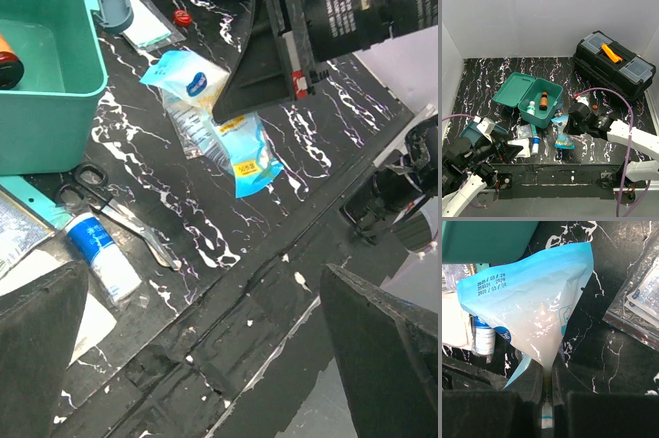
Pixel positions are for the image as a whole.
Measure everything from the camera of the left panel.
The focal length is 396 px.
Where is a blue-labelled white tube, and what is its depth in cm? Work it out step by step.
Position in the image: (103, 256)
Endpoints: (76, 218), (128, 295)
Apparent span = √((128 - 76)² + (295 - 218)²) = 93 px
True span ≈ 8.4 cm
Distance from the camera = focal length · true span / apparent span = 396 · 8.4 / 93 = 35.8 cm
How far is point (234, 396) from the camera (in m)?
0.38
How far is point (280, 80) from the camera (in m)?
0.32
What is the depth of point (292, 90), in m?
0.31
